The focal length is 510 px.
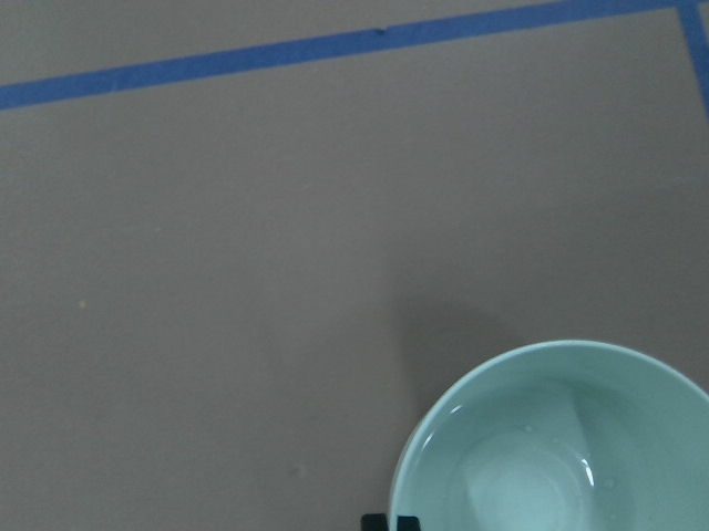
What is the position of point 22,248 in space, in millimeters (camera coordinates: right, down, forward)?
(-125, -7, 193)

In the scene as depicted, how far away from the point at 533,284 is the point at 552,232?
23 mm

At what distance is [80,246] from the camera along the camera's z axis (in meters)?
0.195

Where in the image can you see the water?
(587,475)

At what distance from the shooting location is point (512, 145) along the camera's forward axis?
8.41 inches

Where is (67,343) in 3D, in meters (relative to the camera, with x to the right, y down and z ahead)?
(-0.107, 0.028, 0.190)

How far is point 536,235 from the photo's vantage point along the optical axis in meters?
0.209

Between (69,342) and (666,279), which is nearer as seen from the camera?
(69,342)

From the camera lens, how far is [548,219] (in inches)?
8.29

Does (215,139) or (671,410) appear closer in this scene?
(671,410)

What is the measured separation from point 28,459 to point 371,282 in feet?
0.461

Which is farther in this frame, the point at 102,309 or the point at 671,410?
the point at 102,309

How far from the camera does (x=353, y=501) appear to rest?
0.192 metres

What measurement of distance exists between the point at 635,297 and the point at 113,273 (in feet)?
0.677

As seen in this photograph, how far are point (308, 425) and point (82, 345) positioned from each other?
0.089 m

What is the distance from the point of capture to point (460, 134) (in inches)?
8.37

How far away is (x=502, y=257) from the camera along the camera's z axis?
0.207 metres

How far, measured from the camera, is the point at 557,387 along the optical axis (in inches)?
7.45
